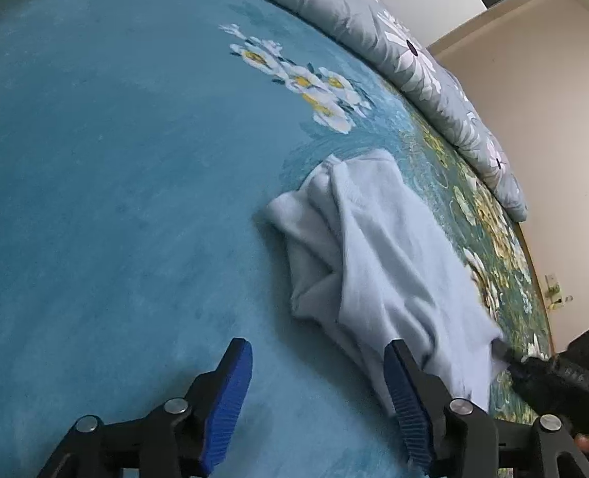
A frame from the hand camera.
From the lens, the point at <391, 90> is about 0.56 metres away.
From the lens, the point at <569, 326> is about 1.48 metres away.
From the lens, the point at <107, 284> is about 0.13 metres away.
